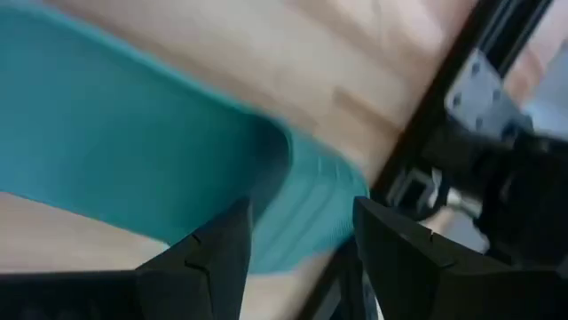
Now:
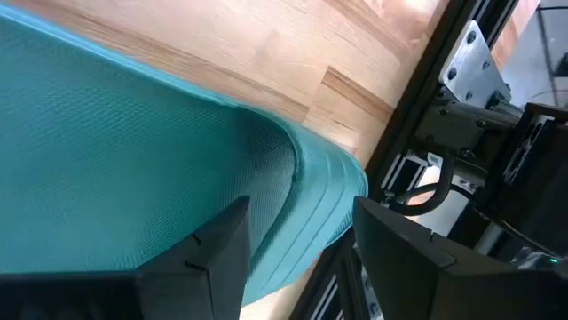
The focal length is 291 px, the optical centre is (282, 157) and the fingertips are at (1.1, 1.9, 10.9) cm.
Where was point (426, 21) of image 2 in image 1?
[432, 52]
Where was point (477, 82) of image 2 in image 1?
[486, 109]
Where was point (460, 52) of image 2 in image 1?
[463, 81]
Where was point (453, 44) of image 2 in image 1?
[456, 73]
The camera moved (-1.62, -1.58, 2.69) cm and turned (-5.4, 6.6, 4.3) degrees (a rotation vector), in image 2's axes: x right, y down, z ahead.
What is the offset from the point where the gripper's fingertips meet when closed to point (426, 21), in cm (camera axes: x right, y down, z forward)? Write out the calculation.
Match in image 1: (432, 52)
Lens distortion: small
Without the rotation = (432, 52) rotated by (5.4, -6.6, -4.3) degrees = (388, 16)
Disparity in x = 388 - 426 = -38 px
Pixels from centre = 388 - 282 = 106 px
Depth = (focal length * move right - pixels from centre * move ahead) / disparity = (291 * (-1.62) - 106 * 2.69) / (-38) = (-471.42 - 285.14) / (-38) = -756.56 / (-38) = 19.9 cm
Right of the camera ≈ 10.0 cm
Down from the camera ≈ -9.4 cm
Offset = (right, down, depth) - fingertips = (10.0, -9.4, 19.9) - (1.1, 1.9, 10.9) = (8.9, -11.3, 9.0) cm
Would closing now pinch that exact spot? no
